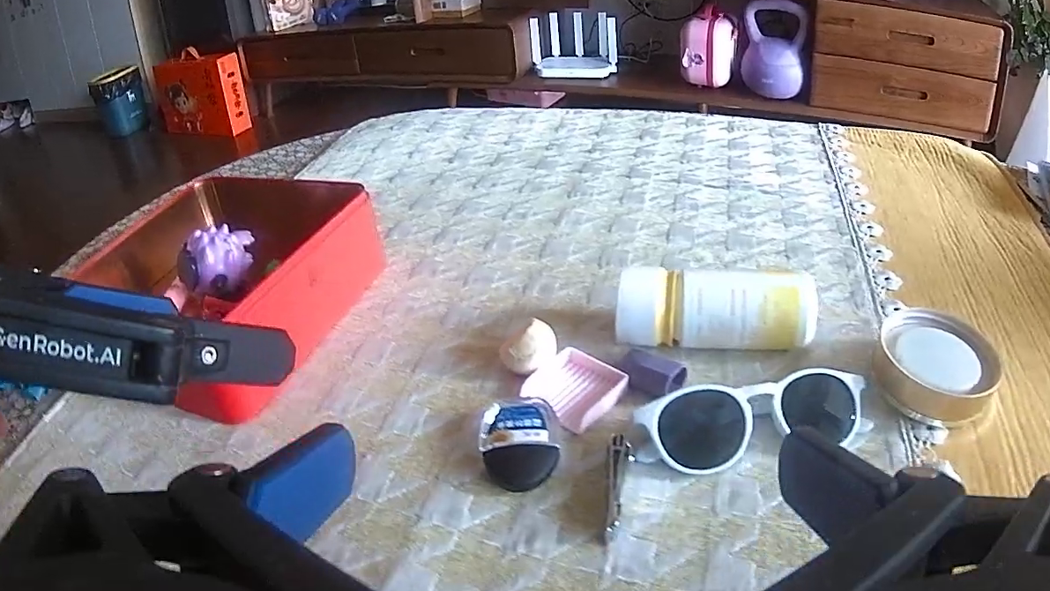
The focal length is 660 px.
Input: If someone named the wrong side of the purple spiky toy for the white bottle at (664, 307) from the camera's view, which side would a correction say: left or right?
Output: right
Input: Suppose this picture is shown in a mirrored, selfie-style preview. Does the white bottle at (664, 307) appear on the right or left side of the purple spiky toy?
Output: left
